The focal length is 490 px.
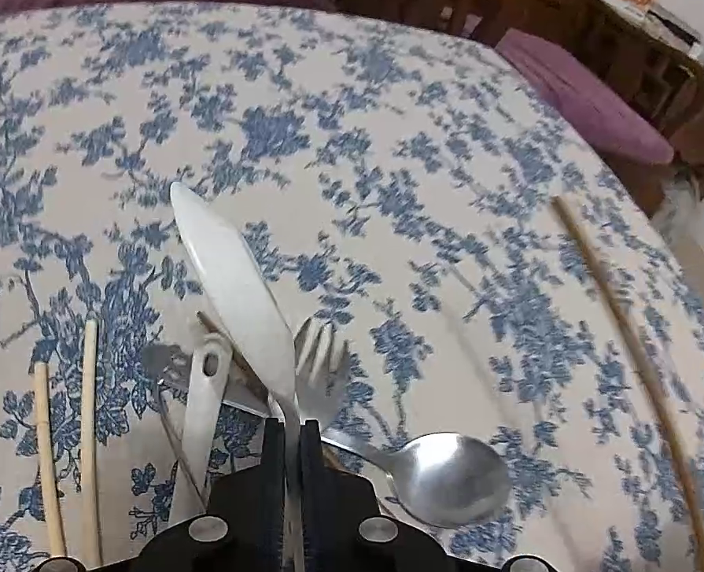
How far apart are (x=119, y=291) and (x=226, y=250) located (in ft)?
0.40

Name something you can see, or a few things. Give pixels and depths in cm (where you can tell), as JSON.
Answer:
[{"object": "pale white spoon", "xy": [226, 267], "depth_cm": 11.3}, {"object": "holed handle", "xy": [206, 392], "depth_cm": 18.3}, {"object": "steel spoon", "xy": [442, 479], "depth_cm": 18.6}, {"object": "metal fork", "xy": [320, 359]}]

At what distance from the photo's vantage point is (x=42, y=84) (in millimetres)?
299

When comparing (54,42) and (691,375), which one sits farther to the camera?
(54,42)

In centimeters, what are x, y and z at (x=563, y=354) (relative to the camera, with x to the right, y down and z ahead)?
(12.6, 3.8, 26.6)

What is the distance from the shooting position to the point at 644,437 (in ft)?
0.81

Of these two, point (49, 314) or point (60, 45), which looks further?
point (60, 45)

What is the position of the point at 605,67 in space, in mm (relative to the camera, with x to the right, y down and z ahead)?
(757, -641, 1177)

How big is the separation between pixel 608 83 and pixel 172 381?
4.711ft

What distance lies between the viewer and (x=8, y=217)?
0.700 feet

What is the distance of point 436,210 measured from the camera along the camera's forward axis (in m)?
0.31

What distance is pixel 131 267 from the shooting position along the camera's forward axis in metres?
0.22

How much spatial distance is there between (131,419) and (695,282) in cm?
179.5

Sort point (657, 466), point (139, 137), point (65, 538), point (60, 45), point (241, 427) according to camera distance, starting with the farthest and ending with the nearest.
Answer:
point (60, 45), point (139, 137), point (657, 466), point (241, 427), point (65, 538)

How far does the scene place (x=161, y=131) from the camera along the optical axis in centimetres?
29.2

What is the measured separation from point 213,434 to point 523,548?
5.69 inches

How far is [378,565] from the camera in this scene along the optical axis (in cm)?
7.2

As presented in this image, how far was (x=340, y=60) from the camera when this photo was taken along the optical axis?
1.417ft
